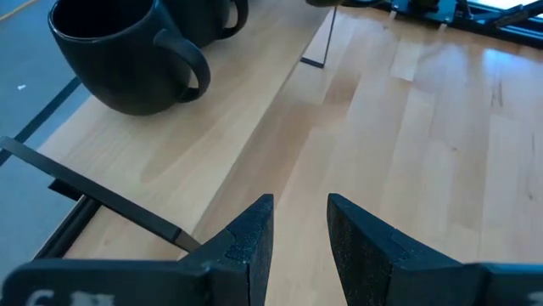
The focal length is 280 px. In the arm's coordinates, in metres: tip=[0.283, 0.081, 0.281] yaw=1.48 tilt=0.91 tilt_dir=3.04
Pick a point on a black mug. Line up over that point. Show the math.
Black mug: at (131, 56)
Where the gripper would land: (280, 288)
Gap right in the picture ~ -0.122 m
Gap up in the picture ~ 0.138 m
Picture right, in the arm's axes = (cos(yaw), sin(yaw)) = (cos(1.48), sin(1.48)) = (0.091, 0.996)
Picture up, in the arm's axes = (-sin(yaw), cos(yaw)) = (-0.996, 0.091)
Move = gap right * picture right + gap up * picture up = -0.122 * (0.091, 0.996) + 0.138 * (-0.996, 0.091) = (-0.149, -0.109) m
New position = tip + move = (0.283, 0.081) + (-0.149, -0.109) = (0.134, -0.028) m
Distance to move = sqrt((-0.149)**2 + (-0.109)**2) = 0.185 m
Lined up to begin with (within 0.02 m)? 0.185 >= 0.02, so no
